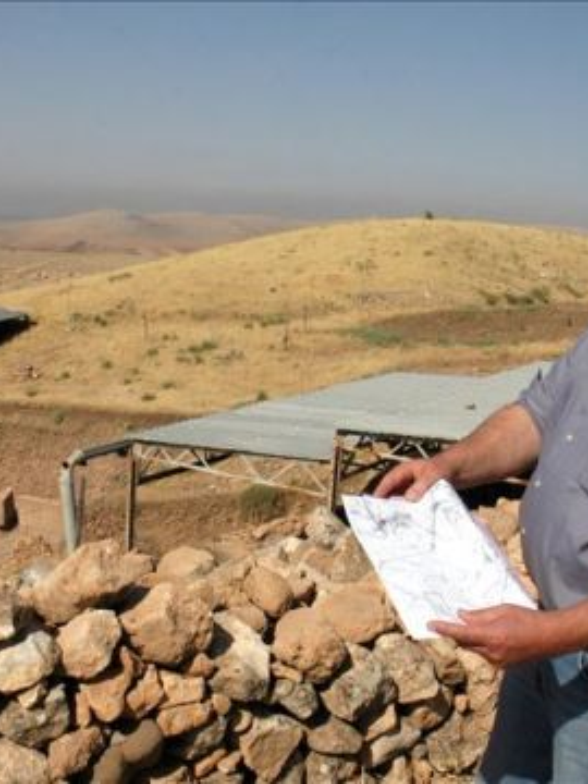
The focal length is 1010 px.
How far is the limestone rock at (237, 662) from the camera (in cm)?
437.5
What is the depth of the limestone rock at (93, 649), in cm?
408.6
